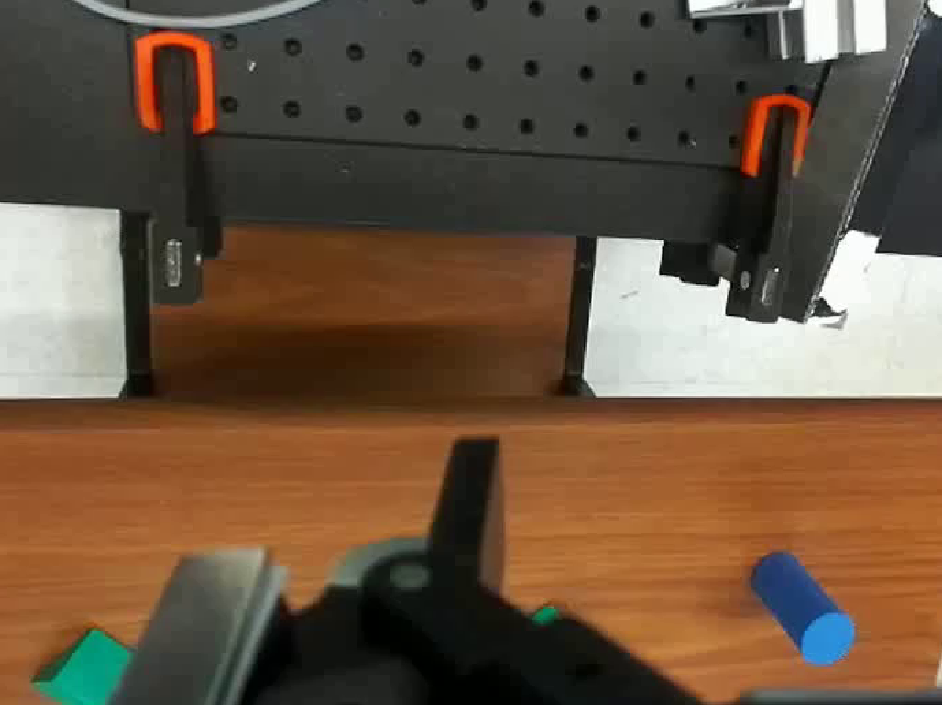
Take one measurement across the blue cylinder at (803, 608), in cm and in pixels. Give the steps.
True size ≈ 6.9 cm
Edges: (763, 556), (842, 658)
Size in pixels = √((842 - 763)² + (658 - 556)²) = 129 px
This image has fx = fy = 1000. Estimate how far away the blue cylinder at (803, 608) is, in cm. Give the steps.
Depth = focal length × true size / size in pixels = 1000 × 6.9 / 129 = 53.5 cm
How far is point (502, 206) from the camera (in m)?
0.467
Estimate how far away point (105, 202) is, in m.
0.430
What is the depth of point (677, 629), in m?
0.553
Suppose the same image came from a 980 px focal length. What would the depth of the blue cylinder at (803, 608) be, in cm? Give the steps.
Depth = focal length × true size / size in pixels = 980 × 6.9 / 129 = 52.4 cm
